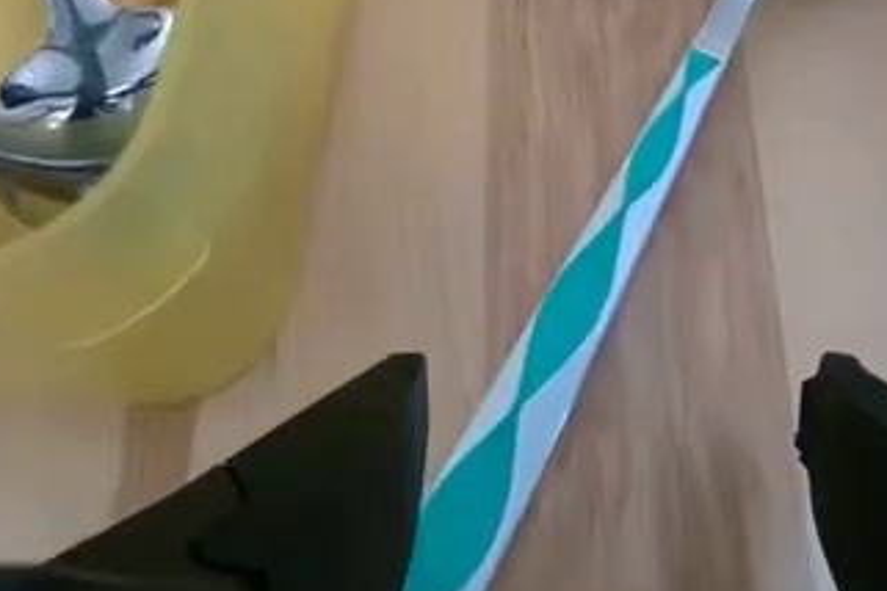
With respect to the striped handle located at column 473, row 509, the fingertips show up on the right side of the frame.
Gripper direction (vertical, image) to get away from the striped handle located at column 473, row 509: up.
